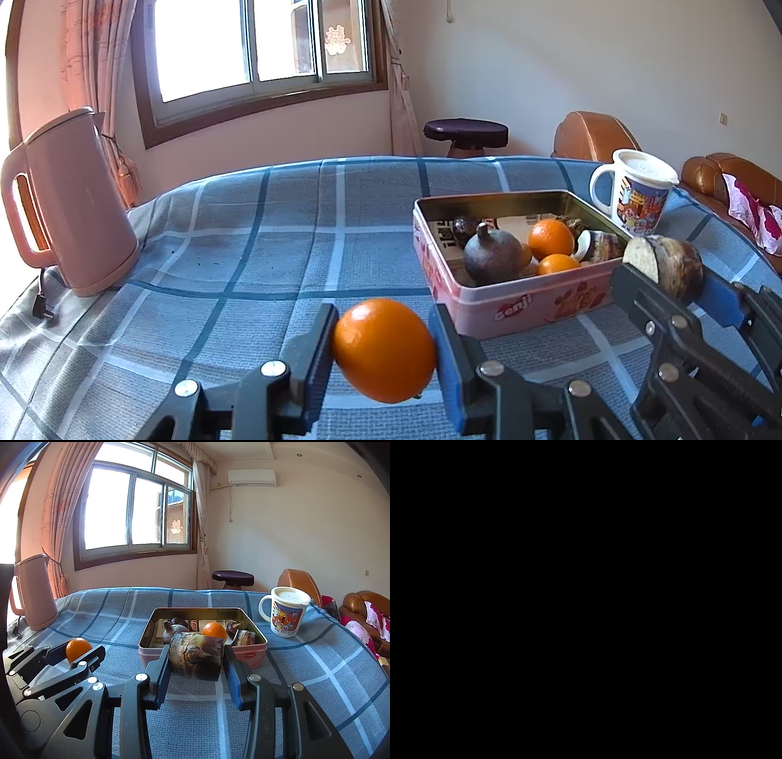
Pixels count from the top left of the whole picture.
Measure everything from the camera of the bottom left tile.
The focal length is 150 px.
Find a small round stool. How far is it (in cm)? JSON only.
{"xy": [232, 577], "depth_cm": 189.6}
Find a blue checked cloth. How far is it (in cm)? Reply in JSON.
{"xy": [305, 674], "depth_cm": 19.3}
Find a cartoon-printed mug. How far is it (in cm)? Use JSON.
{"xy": [284, 615], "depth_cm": 28.4}
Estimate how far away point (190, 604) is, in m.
0.390
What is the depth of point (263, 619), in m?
0.370
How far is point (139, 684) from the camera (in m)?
0.069
